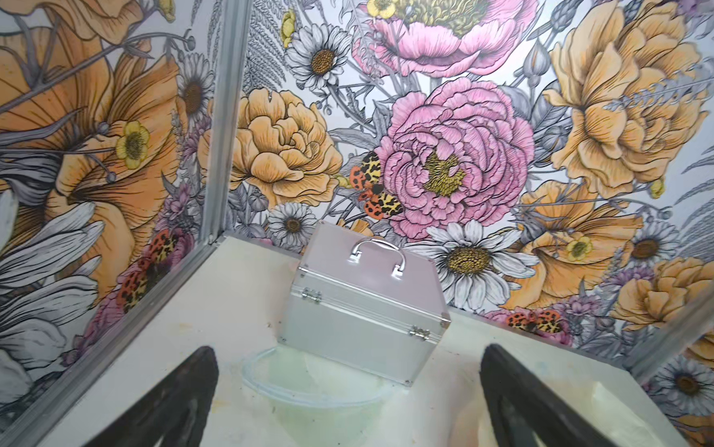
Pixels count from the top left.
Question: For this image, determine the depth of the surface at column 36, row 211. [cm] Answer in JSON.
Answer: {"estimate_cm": 27.6}

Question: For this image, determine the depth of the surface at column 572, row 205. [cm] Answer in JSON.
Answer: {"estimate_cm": 62.4}

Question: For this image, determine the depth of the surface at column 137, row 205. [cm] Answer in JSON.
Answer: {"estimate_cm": 41.8}

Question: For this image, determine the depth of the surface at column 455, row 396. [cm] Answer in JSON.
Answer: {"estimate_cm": 52.4}

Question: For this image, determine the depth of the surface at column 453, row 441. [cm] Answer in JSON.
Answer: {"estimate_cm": 45.8}

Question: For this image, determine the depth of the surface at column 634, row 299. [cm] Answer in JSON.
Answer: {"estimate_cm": 72.0}

